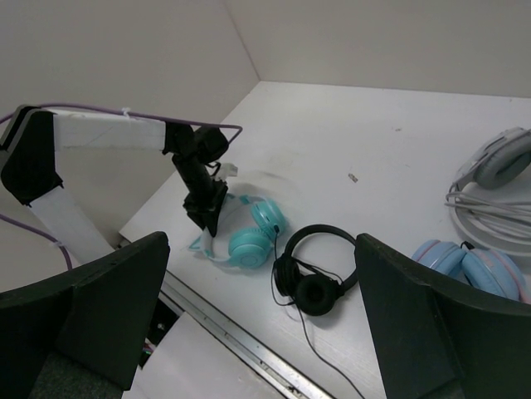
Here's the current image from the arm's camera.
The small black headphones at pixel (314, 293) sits sixteen inches from the gripper's fingertips.
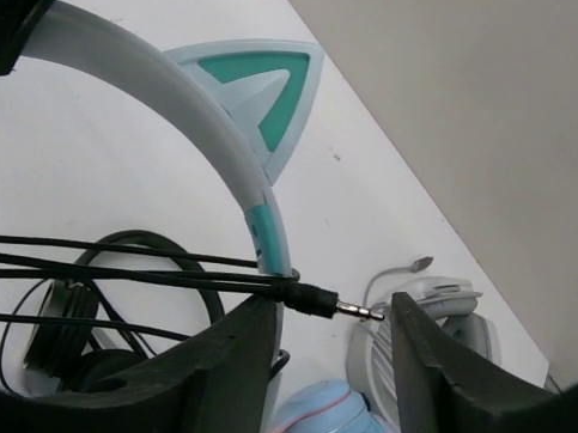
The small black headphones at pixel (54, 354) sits ten inches from the gripper's fingertips.
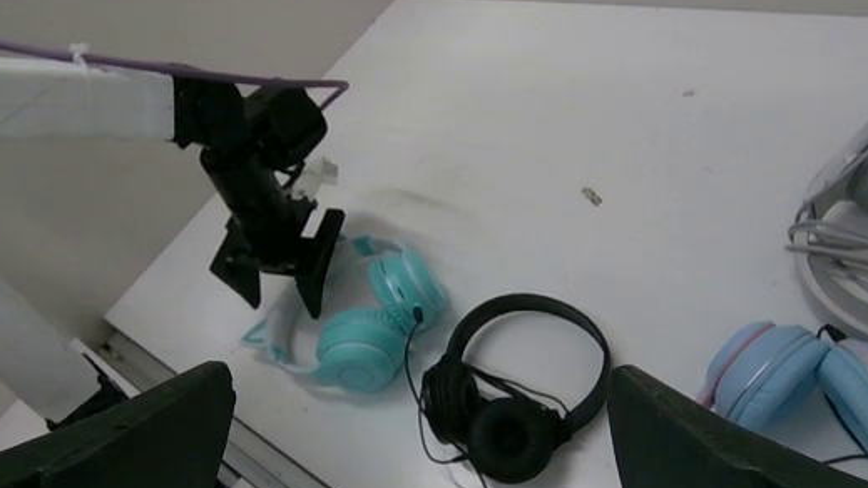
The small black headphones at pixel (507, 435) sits fifteen inches from the gripper's fingertips.
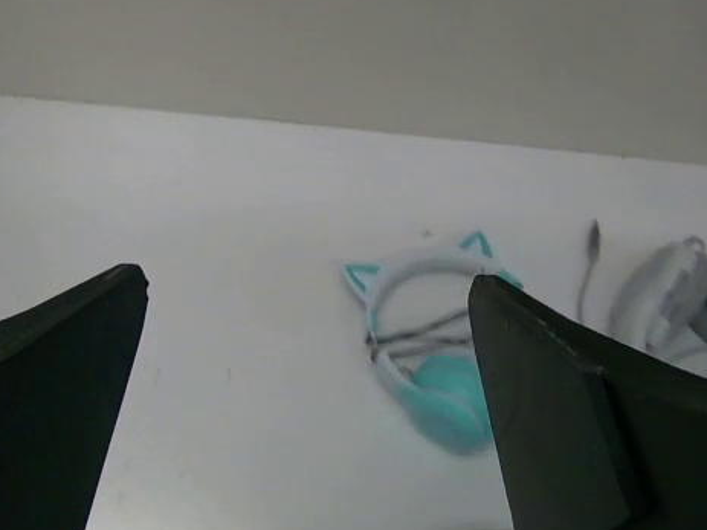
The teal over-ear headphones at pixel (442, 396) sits fifteen inches from the gripper's fingertips.
